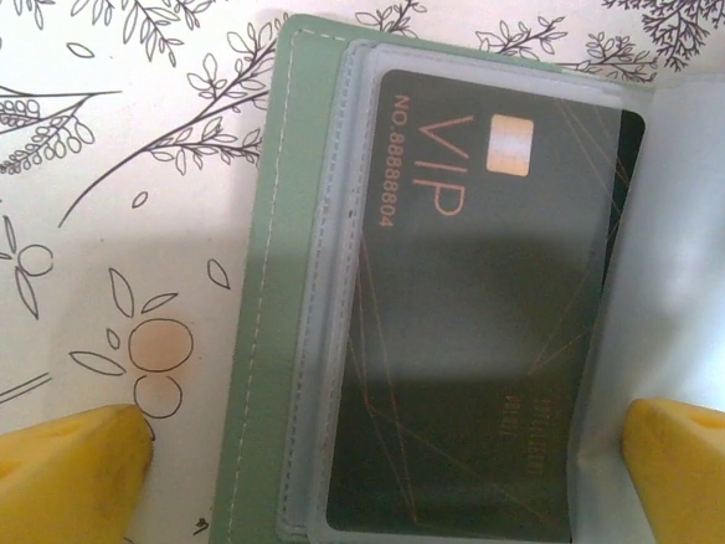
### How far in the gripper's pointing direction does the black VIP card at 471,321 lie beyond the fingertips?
Close to 0.8 centimeters.

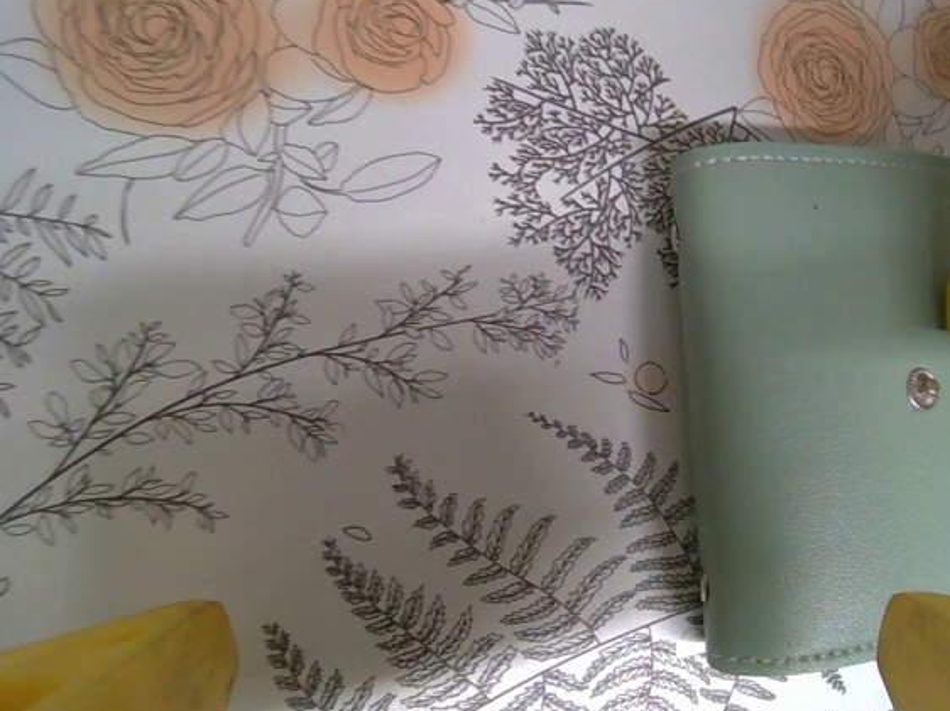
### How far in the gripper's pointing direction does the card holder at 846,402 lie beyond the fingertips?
Close to 4.9 centimeters.

